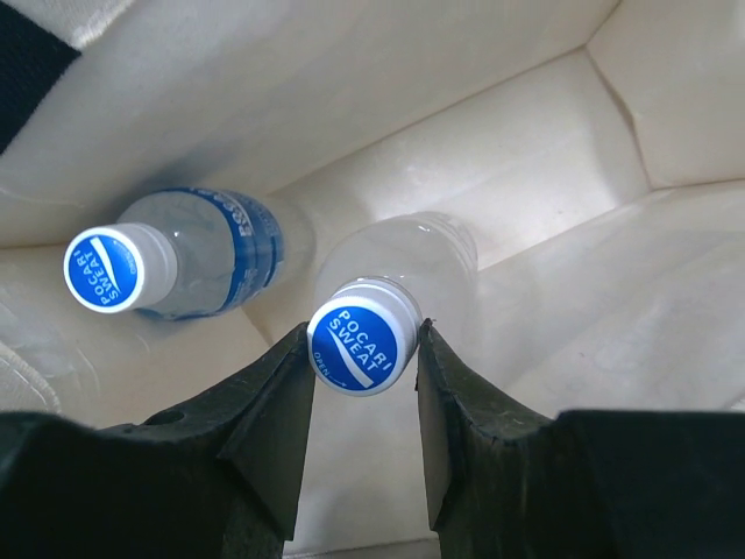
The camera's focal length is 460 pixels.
What would you say the width of the Pocari Sweat bottle cap near [363, 331] is? No need to be exact. Use a full sentence. -> The true width of the Pocari Sweat bottle cap near [363, 331] is 4 cm.
How far is the Pocari Sweat bottle cap near [363, 331] from where the picture was taken? No need to be exact. Use a full sentence. -> The depth of the Pocari Sweat bottle cap near [363, 331] is 12 cm.
